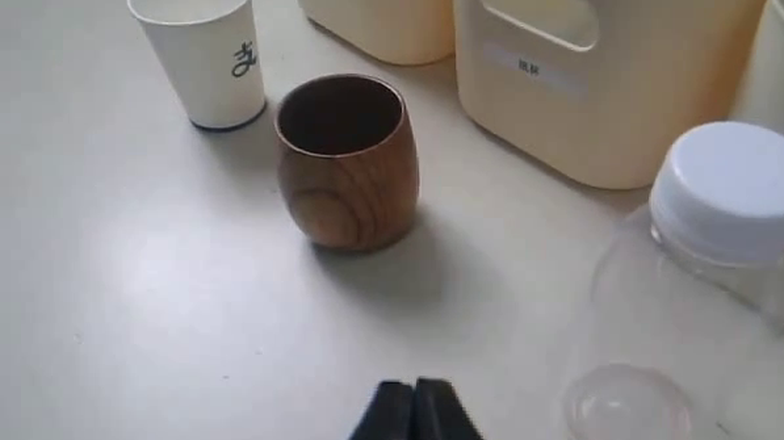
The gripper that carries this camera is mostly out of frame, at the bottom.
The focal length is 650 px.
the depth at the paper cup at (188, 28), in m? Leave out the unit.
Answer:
0.368
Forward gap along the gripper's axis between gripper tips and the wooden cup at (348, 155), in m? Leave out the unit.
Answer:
0.193
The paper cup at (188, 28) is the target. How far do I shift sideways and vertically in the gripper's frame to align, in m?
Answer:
left 0.126, then up 0.062
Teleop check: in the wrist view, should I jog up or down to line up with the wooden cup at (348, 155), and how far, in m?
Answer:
up 0.010
